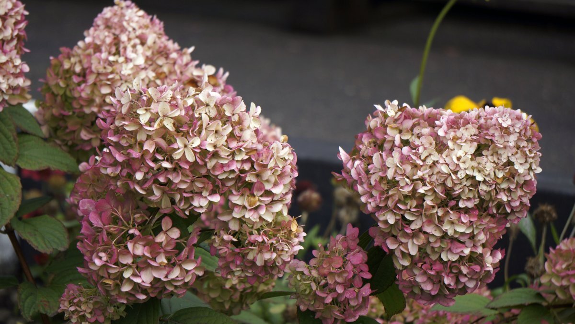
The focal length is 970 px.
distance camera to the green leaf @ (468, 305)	32.1 inches
